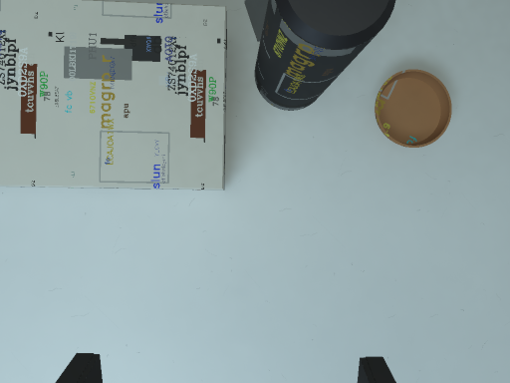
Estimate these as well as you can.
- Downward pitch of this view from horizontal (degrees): 86
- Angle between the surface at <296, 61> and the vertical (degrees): 0
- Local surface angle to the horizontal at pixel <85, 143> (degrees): 0
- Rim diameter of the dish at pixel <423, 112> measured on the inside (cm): 5
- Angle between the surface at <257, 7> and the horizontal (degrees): 0
